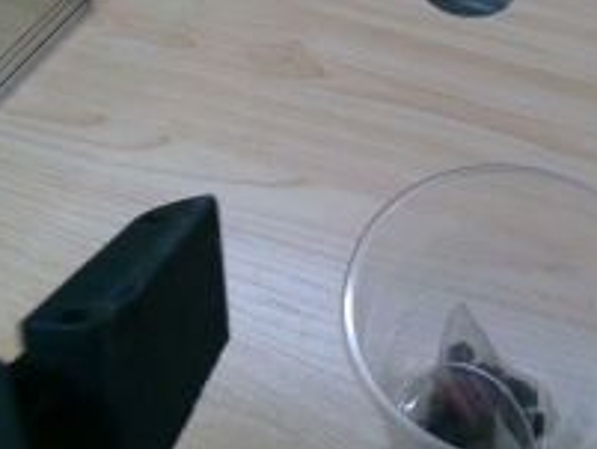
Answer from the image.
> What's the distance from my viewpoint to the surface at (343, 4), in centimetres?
33.2
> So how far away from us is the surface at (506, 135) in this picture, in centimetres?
27.2
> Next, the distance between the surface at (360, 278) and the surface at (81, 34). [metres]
0.250
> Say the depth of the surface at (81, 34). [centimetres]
33.6
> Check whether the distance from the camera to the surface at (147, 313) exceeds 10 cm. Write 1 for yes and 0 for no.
0
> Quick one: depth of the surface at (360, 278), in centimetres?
14.2
